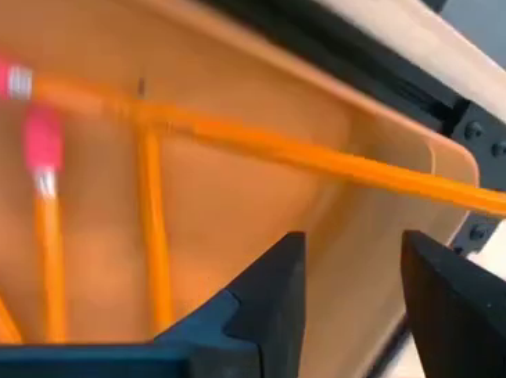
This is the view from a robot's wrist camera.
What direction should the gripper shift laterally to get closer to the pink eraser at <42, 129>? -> left
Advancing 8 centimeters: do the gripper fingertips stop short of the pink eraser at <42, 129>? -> no
